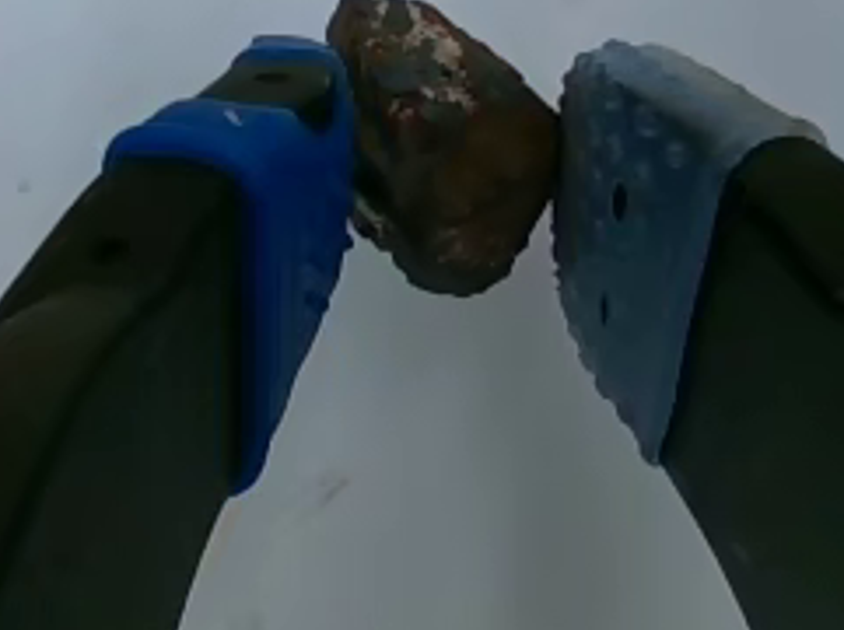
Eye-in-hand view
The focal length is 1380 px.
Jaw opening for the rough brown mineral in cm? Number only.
2.1
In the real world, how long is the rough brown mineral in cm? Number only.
3.1
